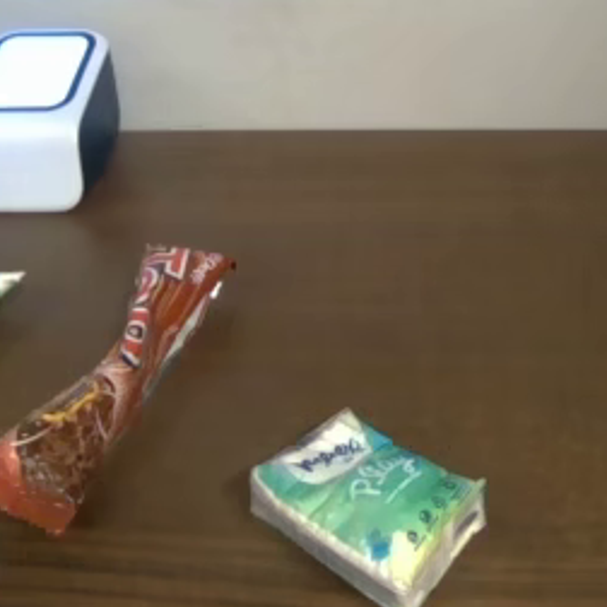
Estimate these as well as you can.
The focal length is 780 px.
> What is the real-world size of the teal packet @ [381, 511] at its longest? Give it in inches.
2.7 inches
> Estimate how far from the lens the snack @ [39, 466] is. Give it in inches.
12.0 inches
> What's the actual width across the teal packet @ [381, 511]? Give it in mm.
49 millimetres
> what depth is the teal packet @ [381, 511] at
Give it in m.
0.269 metres
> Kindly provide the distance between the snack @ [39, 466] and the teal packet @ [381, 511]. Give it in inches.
5.4 inches
